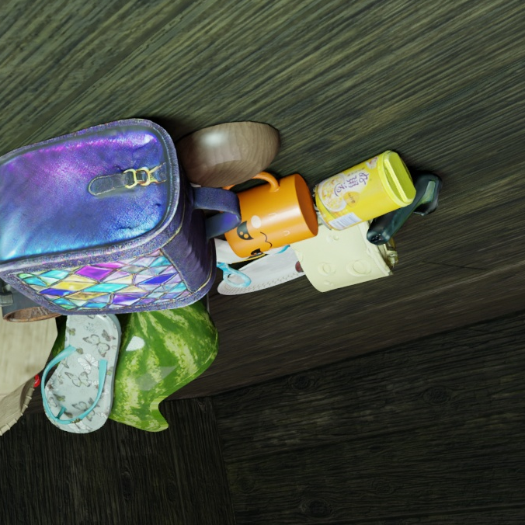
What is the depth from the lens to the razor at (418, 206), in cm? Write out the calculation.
Opposite edges: (373, 244), (440, 177)
True size across the view ≈ 11.7 cm
Apparent size = √((440 - 373)² + (244 - 177)²) = 95 px
Focal length ≈ 710 px
Distance from the camera = focal length · true size / apparent size = 710 · 11.7 / 95 = 87.4 cm
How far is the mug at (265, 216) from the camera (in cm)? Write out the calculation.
Opposite edges: (224, 236), (314, 207)
True size across the view ≈ 11.1 cm
Apparent size = √((314 - 224)² + (236 - 207)²) = 95 px
Distance from the camera = focal length · true size / apparent size = 710 · 11.1 / 95 = 83.0 cm
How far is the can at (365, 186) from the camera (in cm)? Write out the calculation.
Opposite edges: (316, 209), (409, 172)
True size across the view ≈ 11.9 cm
Apparent size = √((409 - 316)² + (209 - 172)²) = 100 px
Distance from the camera = focal length · true size / apparent size = 710 · 11.9 / 100 = 84.5 cm
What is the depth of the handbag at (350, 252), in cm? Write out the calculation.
Opposite edges: (303, 273), (394, 250)
True size across the view ≈ 12.8 cm
Apparent size = √((394 - 303)² + (273 - 250)²) = 94 px
Distance from the camera = focal length · true size / apparent size = 710 · 12.8 / 94 = 96.7 cm
